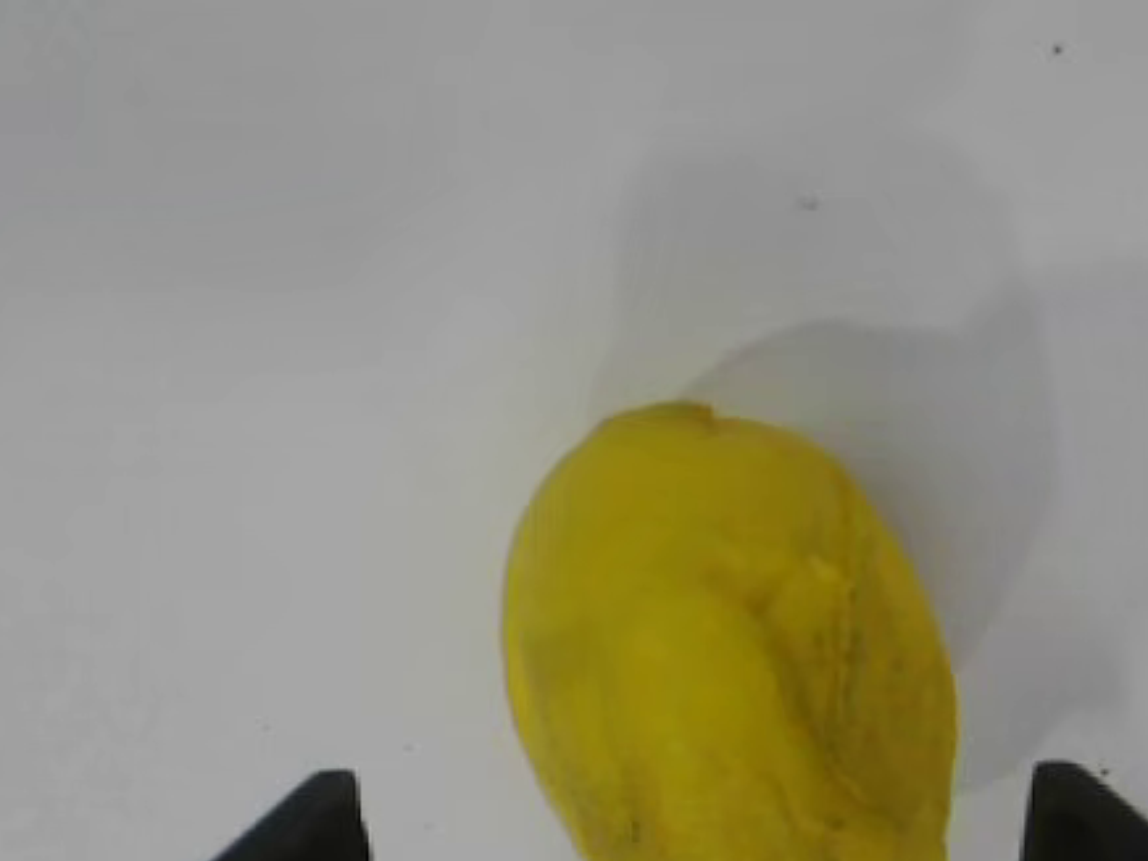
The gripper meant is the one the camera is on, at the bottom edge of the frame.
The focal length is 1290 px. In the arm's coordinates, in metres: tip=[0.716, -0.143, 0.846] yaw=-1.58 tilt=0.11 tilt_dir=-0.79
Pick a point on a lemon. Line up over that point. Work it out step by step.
Lemon: at (730, 691)
Going straight down, the gripper lands at: (670, 738)
Error right in the image ≈ 0.007 m
Error up in the image ≈ 0.004 m
Image right, in the arm's axes = (cos(yaw), sin(yaw)) = (cos(-1.58), sin(-1.58)) = (-0.009, -1.000)
Image up, in the arm's axes = (-sin(yaw), cos(yaw)) = (1.000, -0.009)
Move = error right · image right + error up · image up = 0.007 · (-0.009, -1.000) + 0.004 · (1.000, -0.009) = (0.004, -0.007) m
Goal = tip + move = (0.716, -0.143) + (0.004, -0.007) = (0.720, -0.150) m
Length of the move = √(0.004² + (-0.007)²) = 0.008 m
Lined up already (within 0.02 m)? 0.008 < 0.02, so yes
